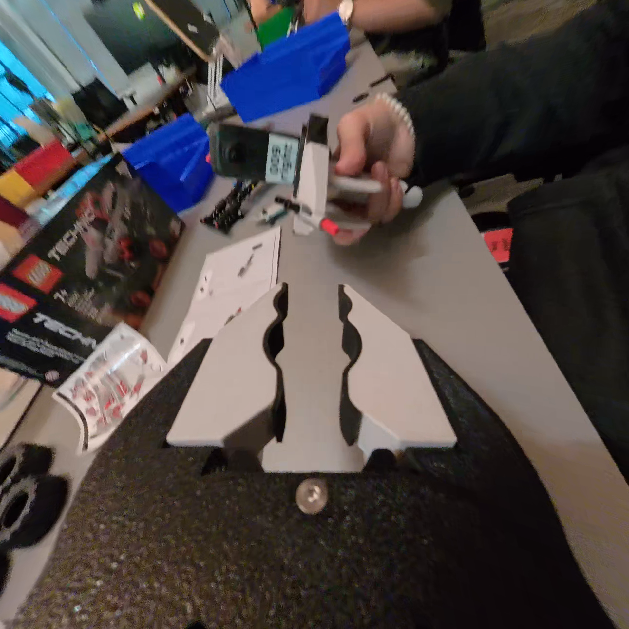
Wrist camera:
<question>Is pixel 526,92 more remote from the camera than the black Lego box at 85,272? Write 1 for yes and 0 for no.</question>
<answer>0</answer>
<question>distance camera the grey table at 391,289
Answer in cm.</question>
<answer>24.1 cm</answer>
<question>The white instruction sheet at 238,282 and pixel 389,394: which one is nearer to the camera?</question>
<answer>Pixel 389,394</answer>
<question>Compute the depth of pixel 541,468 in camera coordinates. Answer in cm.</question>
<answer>14.0 cm</answer>
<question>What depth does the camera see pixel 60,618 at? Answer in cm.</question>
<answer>3.8 cm</answer>
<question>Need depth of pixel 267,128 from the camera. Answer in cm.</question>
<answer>66.4 cm</answer>
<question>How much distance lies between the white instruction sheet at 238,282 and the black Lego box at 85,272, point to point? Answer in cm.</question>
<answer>17.8 cm</answer>
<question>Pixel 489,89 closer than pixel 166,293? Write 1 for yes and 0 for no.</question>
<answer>1</answer>
